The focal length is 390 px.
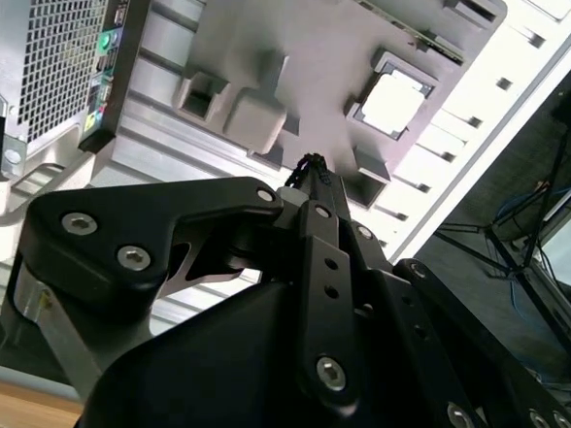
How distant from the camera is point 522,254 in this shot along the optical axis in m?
1.376

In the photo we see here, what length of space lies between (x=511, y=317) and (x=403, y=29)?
1.708m

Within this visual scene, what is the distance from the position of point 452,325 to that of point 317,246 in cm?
4.3

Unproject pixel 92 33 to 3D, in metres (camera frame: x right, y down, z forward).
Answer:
(-0.132, -0.124, 0.261)

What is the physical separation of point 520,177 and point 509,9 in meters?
1.182

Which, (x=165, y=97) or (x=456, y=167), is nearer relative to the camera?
(x=165, y=97)

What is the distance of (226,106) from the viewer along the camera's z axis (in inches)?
13.80

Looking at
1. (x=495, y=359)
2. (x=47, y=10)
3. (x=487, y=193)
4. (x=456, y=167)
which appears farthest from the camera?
(x=487, y=193)

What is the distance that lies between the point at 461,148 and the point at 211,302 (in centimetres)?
34.3

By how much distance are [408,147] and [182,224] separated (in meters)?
0.313

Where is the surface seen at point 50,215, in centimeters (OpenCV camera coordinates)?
(-4.6, 0.0, 7.5)

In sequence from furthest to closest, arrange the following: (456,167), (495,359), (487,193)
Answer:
(487,193) → (456,167) → (495,359)

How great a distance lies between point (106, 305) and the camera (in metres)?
0.072

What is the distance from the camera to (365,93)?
337mm

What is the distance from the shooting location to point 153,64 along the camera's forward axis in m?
0.338

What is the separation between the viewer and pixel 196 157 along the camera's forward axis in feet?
1.263

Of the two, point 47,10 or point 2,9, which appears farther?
point 47,10

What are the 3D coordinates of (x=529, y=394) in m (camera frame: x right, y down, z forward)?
(0.056, 0.041, 0.086)

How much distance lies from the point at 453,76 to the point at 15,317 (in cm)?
34.6

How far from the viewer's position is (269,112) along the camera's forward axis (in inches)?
8.22

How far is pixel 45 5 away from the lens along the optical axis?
7.77 inches

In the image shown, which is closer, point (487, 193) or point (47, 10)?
point (47, 10)

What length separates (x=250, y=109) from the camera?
0.682 feet
